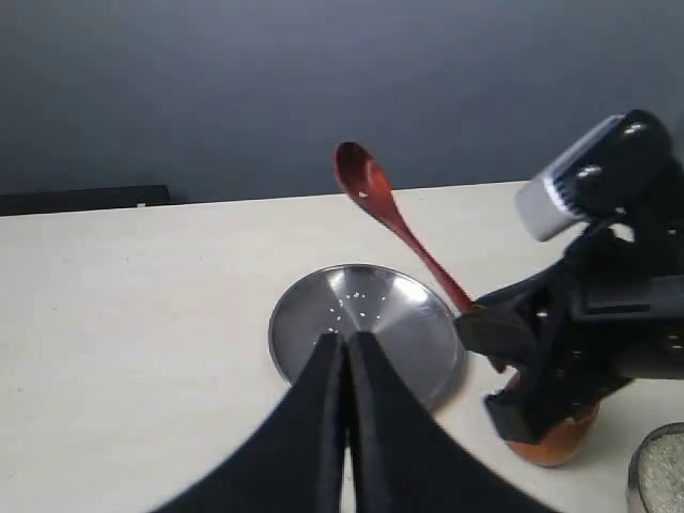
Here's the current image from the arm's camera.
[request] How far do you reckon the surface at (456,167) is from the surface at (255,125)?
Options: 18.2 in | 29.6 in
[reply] 18.2 in
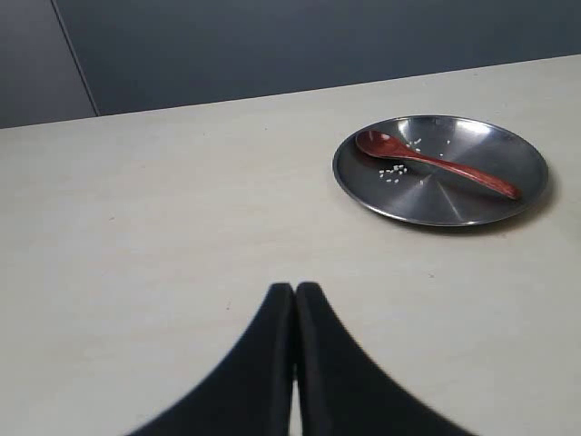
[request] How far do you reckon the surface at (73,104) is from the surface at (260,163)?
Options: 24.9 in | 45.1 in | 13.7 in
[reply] 24.9 in
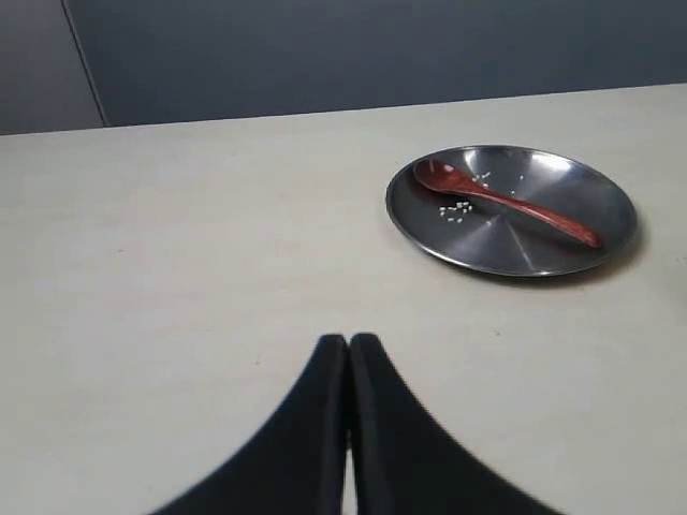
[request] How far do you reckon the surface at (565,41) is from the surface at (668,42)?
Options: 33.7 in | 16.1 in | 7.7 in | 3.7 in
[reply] 7.7 in
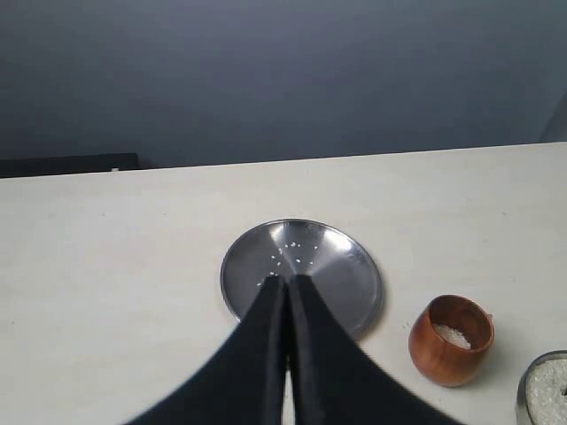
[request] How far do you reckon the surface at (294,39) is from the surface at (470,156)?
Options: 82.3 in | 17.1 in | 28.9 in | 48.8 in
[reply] 17.1 in
